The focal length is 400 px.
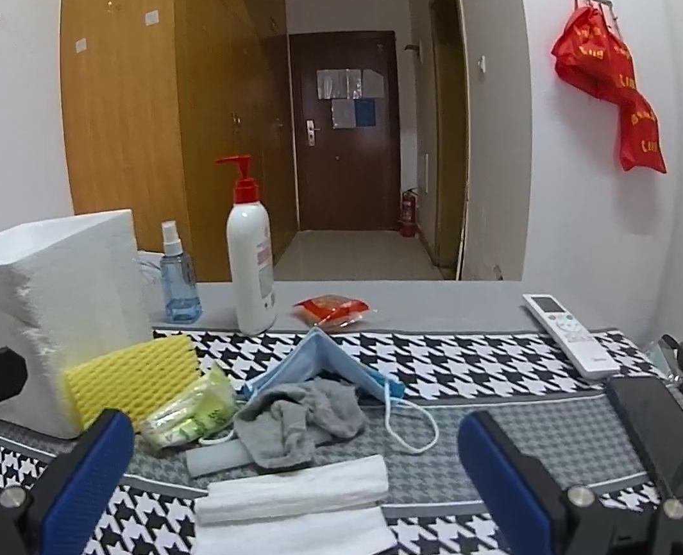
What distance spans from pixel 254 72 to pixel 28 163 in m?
1.635

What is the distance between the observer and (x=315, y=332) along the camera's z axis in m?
0.350

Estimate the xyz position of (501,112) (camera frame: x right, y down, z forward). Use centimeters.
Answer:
(68.1, -68.5, 144.3)

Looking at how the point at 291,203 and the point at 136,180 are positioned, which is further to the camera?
the point at 291,203

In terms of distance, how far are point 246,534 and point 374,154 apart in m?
3.844

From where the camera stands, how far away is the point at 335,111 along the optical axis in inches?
142.97

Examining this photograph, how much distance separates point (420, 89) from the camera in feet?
10.602

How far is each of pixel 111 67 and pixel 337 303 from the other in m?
1.488

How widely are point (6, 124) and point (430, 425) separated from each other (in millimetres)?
1616

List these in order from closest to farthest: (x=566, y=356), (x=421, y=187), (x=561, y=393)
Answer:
(x=561, y=393)
(x=566, y=356)
(x=421, y=187)

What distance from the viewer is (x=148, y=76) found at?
1.250 meters

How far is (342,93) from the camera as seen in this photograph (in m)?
3.569

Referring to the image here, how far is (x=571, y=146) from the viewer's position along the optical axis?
117.0 cm

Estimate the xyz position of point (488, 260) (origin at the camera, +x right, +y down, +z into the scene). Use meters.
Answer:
(0.687, -0.083, 1.746)

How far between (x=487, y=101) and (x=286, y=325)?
5.297 ft

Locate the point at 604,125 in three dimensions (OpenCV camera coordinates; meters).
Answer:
(0.980, -0.562, 1.127)

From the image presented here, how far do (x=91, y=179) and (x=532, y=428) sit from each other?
1.746 metres

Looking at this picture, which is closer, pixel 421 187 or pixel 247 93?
pixel 247 93

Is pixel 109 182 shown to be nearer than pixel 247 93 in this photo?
Yes

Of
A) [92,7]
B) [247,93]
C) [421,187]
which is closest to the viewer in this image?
[92,7]

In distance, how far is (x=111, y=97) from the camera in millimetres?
1276

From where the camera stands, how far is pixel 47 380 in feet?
0.752

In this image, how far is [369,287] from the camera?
0.565m
